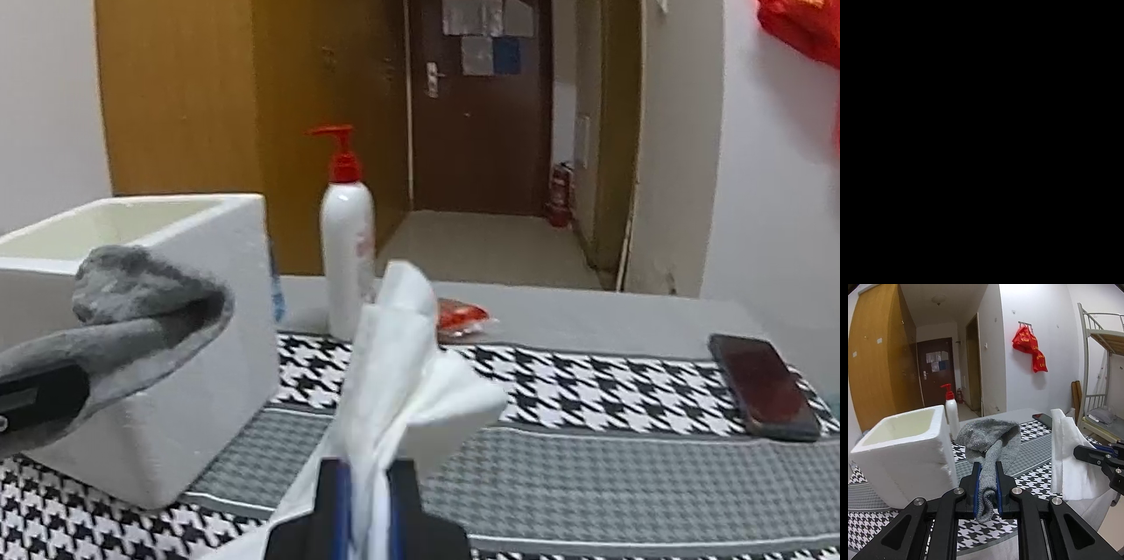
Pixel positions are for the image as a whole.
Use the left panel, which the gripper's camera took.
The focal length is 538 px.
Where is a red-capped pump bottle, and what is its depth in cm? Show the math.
Pixel: (348, 249)
Edge pixels: (319, 233), (374, 231)
Size in pixels = √((374 − 319)² + (233 − 231)²) = 55 px
Physical size ≈ 5.0 cm
Depth = focal length × physical size ÷ size in pixels = 538 × 5.0 ÷ 55 = 48.9 cm
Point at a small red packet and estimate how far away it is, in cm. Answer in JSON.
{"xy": [461, 316], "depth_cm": 49.7}
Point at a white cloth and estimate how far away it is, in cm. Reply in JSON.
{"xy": [400, 371], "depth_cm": 12.8}
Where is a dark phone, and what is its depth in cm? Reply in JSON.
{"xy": [764, 386], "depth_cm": 37.3}
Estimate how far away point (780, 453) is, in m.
0.312
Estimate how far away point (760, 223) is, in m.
1.109
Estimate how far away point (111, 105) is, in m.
1.523
